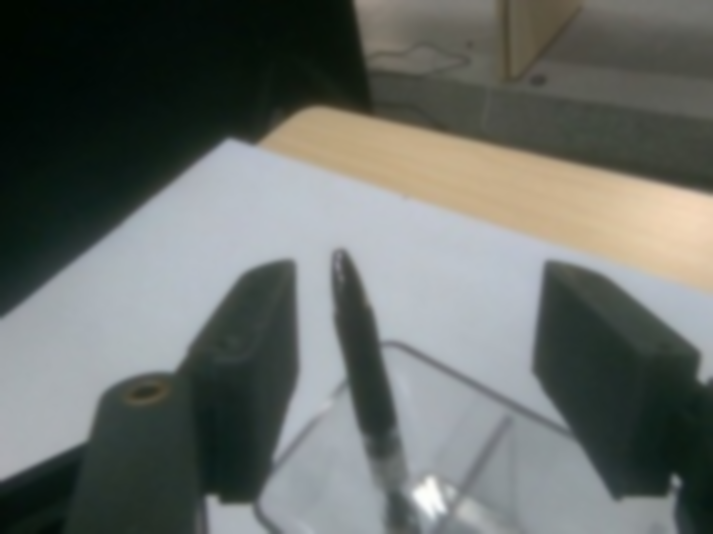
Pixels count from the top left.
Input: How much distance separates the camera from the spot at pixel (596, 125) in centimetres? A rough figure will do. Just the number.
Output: 145
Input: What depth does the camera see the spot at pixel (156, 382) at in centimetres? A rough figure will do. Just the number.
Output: 7
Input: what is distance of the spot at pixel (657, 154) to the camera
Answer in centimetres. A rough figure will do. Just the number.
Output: 138
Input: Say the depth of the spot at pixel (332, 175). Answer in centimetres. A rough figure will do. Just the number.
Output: 40
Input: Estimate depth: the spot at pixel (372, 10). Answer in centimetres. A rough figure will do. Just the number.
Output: 224
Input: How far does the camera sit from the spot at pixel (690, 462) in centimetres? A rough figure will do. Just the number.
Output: 7
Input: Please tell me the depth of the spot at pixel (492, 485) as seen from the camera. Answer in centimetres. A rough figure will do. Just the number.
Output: 13
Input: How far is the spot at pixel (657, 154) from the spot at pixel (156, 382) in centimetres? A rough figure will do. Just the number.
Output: 161
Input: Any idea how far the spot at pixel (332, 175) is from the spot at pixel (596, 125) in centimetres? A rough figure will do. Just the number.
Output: 132
